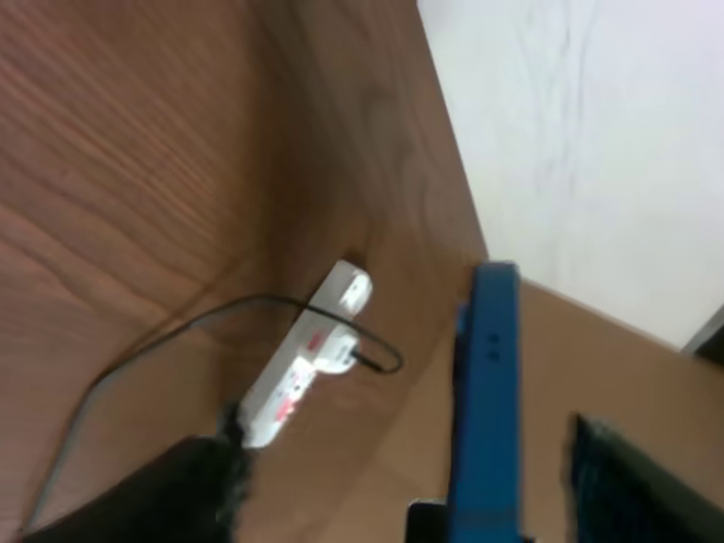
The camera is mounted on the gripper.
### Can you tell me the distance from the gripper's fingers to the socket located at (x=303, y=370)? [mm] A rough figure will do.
417mm

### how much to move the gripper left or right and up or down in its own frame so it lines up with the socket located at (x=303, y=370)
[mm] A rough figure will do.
109mm left, 234mm down

